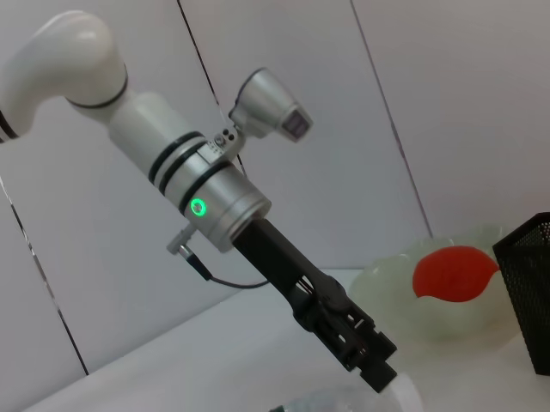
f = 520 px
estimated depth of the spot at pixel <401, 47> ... 25.2 inches.
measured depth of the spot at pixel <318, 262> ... 37.3 inches.
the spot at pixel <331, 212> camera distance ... 34.1 inches.
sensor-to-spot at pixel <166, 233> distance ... 39.5 inches.
